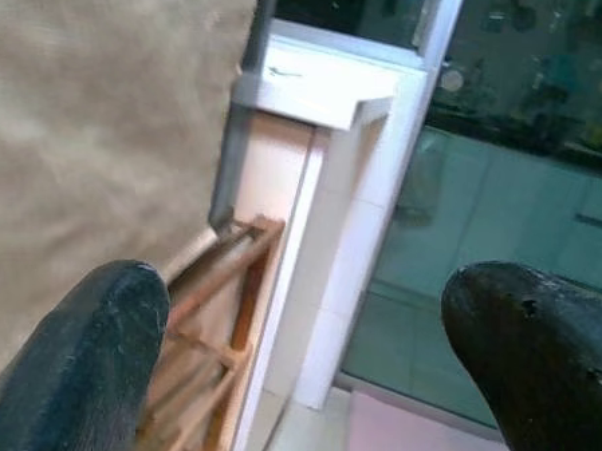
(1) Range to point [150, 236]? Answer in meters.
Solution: 0.33 meters
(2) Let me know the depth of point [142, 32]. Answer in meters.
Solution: 0.26 meters
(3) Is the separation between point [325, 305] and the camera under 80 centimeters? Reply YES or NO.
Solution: NO
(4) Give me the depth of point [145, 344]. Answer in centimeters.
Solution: 9 centimeters
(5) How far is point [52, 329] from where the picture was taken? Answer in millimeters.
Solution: 69 millimeters
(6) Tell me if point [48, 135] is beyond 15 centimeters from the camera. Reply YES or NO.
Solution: YES
